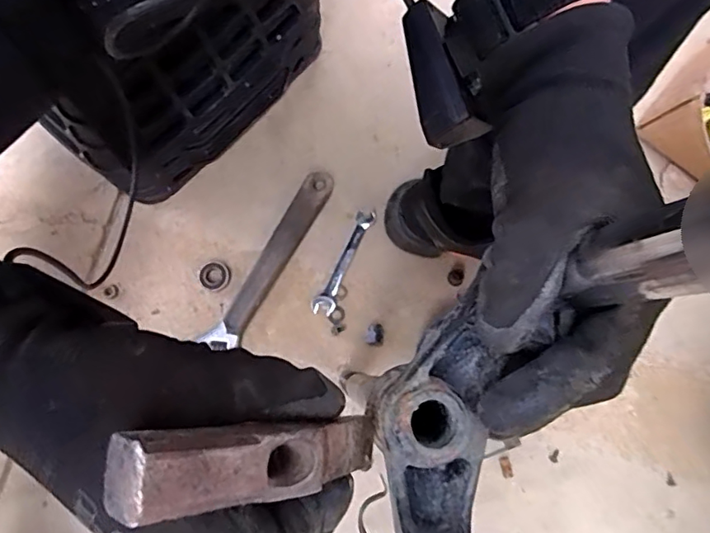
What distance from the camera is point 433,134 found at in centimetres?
27.7

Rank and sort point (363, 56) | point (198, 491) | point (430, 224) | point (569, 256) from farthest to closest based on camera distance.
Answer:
point (363, 56), point (430, 224), point (569, 256), point (198, 491)

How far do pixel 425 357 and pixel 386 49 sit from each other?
53.5 centimetres

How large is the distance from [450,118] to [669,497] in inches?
20.24

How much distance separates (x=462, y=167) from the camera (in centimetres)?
45.6

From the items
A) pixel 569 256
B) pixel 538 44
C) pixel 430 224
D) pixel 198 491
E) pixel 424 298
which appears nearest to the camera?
pixel 198 491

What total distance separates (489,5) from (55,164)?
0.583 m

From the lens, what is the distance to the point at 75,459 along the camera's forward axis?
17.3 centimetres

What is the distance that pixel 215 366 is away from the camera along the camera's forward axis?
0.197 metres

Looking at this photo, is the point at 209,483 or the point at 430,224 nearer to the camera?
the point at 209,483

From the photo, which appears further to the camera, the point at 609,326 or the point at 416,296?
the point at 416,296

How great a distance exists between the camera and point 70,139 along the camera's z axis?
0.507 m

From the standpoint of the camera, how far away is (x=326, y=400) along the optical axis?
21.7cm

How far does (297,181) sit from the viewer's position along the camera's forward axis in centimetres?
63.0

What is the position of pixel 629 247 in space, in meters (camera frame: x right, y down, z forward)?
(0.088, -0.006, 0.172)

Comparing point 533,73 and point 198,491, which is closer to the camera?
point 198,491

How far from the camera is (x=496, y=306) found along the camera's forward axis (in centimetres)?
19.8

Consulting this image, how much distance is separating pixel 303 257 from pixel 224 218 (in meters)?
0.106

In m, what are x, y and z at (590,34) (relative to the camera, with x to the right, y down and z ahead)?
(0.089, -0.088, 0.204)

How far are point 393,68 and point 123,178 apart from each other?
34.6cm

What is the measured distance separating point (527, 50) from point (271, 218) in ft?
1.416

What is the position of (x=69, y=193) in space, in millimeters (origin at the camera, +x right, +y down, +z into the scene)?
(-337, -86, 619)

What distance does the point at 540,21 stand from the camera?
0.212m
